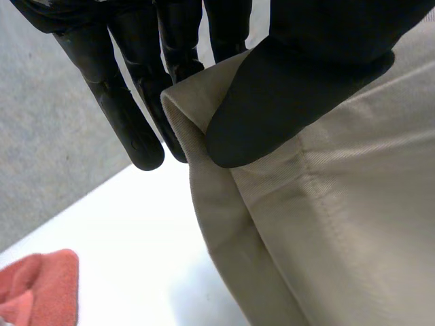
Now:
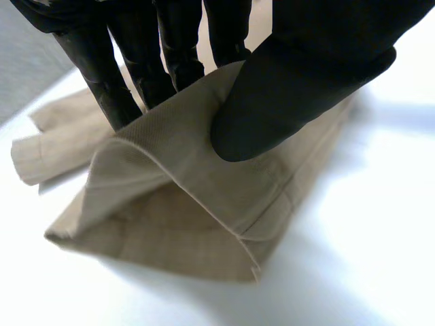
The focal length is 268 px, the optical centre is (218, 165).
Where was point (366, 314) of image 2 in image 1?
out of view
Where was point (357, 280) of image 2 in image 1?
out of view
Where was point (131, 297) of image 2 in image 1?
out of view
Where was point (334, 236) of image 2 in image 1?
out of view
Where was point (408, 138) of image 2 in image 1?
out of view
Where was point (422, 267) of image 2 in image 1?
out of view
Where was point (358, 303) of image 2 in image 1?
out of view
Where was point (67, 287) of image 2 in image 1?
out of view
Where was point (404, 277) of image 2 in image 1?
out of view
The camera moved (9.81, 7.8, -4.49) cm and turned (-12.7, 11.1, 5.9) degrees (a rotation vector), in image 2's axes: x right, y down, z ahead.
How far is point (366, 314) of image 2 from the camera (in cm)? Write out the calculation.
In image 1: out of view, so can't triangulate
Estimated depth ≈ 17.3 cm
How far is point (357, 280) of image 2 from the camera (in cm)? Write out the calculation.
In image 1: out of view, so can't triangulate
Estimated depth ≈ 18.6 cm
